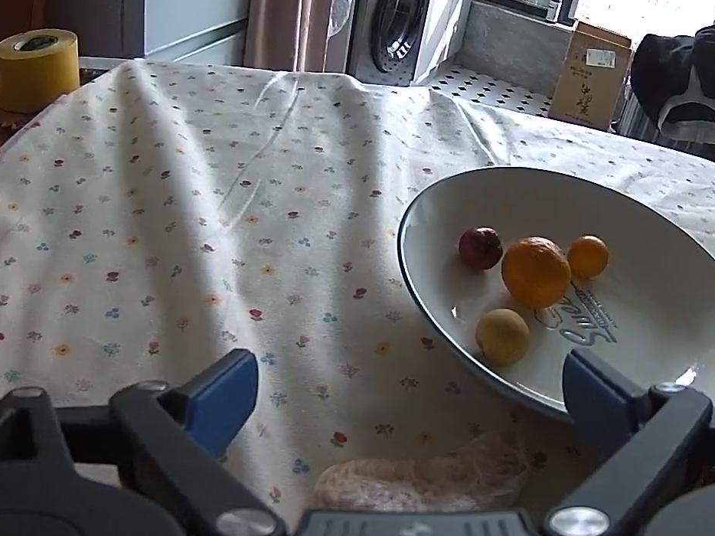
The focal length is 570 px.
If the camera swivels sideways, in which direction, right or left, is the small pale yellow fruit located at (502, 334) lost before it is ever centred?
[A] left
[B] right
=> [A] left
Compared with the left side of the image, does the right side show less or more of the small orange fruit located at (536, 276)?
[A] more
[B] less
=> [A] more
